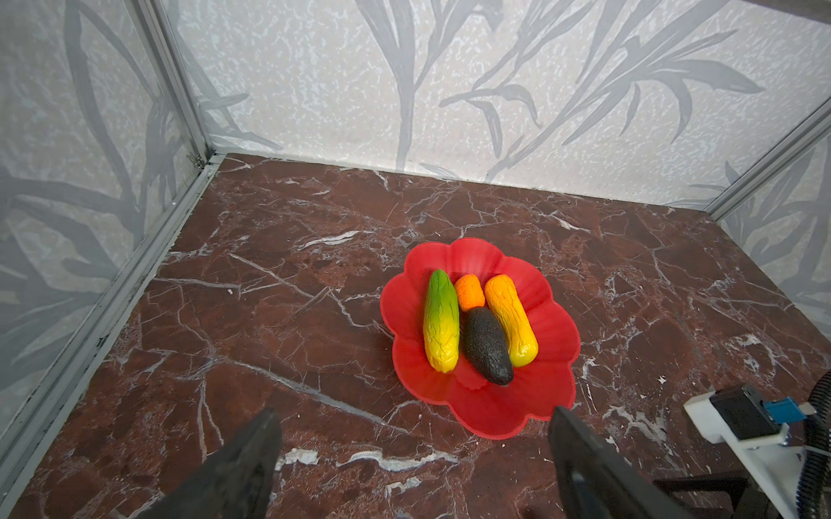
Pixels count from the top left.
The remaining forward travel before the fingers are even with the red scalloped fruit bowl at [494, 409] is 0.158 meters.
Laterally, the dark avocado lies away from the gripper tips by 0.087 meters right.
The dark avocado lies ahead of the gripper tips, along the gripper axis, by 0.213 meters.
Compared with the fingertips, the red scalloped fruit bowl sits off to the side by 0.093 meters right.
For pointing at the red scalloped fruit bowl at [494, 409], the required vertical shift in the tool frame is down.
